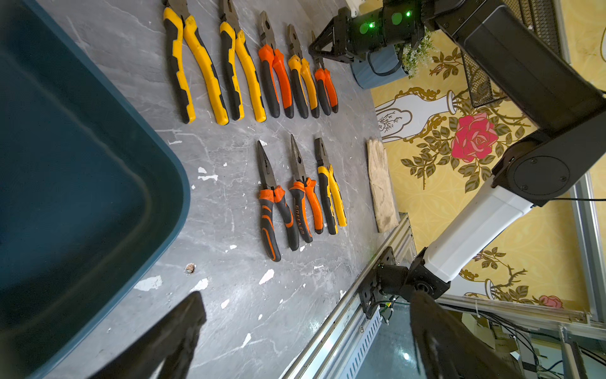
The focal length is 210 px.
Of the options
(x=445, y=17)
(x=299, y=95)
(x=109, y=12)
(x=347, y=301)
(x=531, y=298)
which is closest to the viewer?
(x=109, y=12)

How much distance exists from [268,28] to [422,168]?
60.4 cm

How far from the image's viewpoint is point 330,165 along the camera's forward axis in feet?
1.373

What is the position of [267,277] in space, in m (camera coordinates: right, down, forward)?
(-0.052, 0.122, 0.294)

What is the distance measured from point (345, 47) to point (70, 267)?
0.408 metres

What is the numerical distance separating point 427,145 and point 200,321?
751mm

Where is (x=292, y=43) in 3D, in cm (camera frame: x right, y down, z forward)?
(-2.2, -24.2, 39.0)

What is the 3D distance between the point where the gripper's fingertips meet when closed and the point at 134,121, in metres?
0.168

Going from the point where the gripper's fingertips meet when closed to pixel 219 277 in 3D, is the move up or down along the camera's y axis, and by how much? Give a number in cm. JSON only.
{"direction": "down", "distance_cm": 5.2}

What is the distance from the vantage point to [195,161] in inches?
9.67

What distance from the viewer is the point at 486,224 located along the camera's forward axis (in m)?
0.317

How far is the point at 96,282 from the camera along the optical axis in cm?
16.3

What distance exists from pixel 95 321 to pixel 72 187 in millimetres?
106

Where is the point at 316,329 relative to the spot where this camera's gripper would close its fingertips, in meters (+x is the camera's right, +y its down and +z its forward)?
(0.020, 0.176, 0.254)

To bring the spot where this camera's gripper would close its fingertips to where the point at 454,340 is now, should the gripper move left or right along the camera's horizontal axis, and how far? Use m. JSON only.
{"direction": "right", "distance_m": 0.046}

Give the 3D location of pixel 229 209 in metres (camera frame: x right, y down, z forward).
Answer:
(-0.095, 0.031, 0.267)

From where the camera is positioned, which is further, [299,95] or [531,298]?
[531,298]

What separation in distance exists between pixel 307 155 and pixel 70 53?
1.002 feet

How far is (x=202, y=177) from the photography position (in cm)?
24.8

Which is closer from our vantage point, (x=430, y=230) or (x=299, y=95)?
(x=299, y=95)

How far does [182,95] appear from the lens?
23.2cm

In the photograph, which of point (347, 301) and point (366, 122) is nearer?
point (347, 301)

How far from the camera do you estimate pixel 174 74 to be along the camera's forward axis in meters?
0.231

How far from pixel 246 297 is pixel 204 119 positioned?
0.703 ft

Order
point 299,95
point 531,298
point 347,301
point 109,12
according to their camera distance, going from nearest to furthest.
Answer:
point 109,12, point 299,95, point 347,301, point 531,298

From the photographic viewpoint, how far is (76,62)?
0.459 ft

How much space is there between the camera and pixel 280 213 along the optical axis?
327mm
